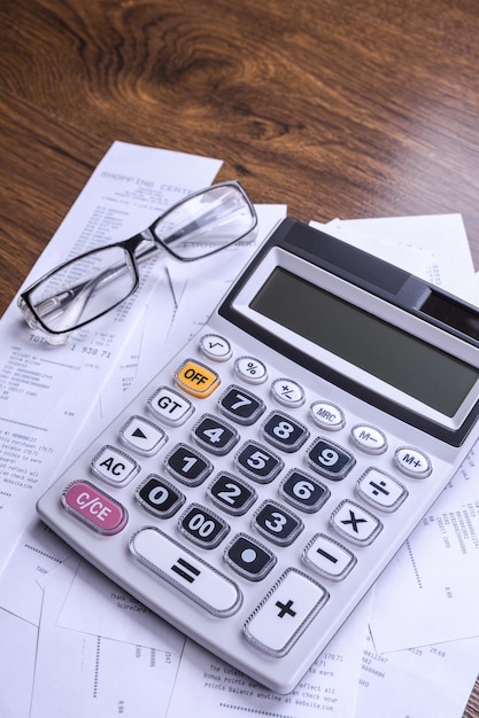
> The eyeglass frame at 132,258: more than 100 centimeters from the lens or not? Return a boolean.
false
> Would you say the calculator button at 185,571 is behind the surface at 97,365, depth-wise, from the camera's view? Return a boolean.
false
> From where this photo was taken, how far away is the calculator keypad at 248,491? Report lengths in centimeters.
around 58.9 centimeters
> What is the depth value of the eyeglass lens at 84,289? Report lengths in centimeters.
around 69.0 centimeters
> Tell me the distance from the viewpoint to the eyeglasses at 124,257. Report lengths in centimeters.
around 69.7 centimeters
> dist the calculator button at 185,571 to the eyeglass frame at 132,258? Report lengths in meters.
around 0.192 meters
